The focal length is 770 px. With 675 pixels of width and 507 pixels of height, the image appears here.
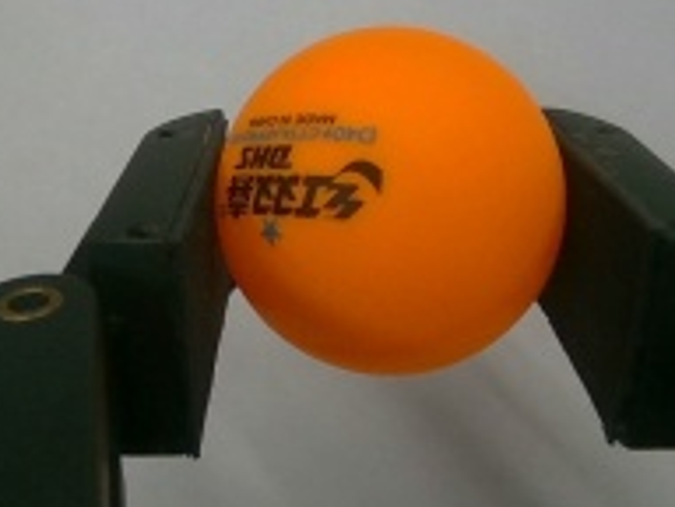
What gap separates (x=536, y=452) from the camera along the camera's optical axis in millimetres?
133

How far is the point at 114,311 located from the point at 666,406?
56 mm

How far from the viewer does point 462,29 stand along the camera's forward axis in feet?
0.563

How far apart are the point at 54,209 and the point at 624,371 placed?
0.133m

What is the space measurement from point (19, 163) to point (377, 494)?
112mm

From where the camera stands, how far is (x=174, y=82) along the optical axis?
0.180 metres

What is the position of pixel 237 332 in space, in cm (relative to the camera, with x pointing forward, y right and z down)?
(15.0, -1.9, 1.5)

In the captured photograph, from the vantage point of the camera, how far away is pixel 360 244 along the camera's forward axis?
7.4 centimetres

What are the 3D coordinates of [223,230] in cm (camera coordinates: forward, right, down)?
(8.7, -1.3, -0.3)

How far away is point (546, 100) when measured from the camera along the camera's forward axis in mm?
161

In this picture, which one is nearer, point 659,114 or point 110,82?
point 659,114

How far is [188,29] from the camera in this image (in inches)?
7.36

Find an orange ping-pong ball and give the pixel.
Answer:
(388, 198)

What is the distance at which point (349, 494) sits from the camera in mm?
135

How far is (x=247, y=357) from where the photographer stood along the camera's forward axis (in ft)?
0.487

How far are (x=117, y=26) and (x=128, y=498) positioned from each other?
0.380 ft

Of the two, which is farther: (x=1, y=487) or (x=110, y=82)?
(x=110, y=82)

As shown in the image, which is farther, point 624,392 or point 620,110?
point 620,110
